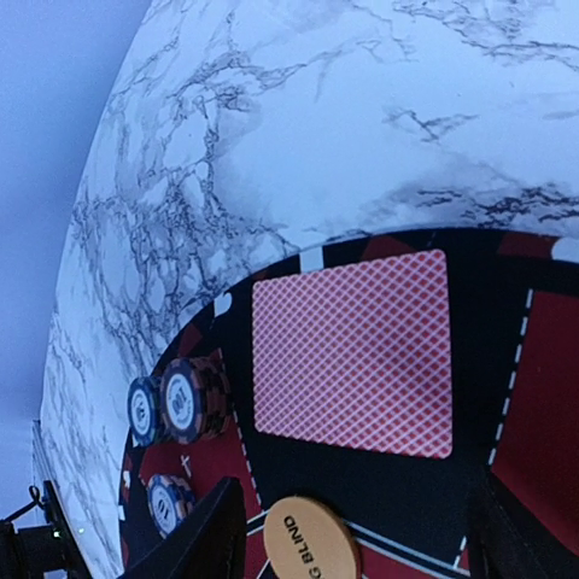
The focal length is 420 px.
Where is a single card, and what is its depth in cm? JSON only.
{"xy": [351, 352], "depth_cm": 14.1}
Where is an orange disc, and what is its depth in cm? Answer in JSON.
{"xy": [310, 545], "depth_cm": 13.8}
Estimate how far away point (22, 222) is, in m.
0.40
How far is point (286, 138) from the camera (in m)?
0.18
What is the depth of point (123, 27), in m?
0.40
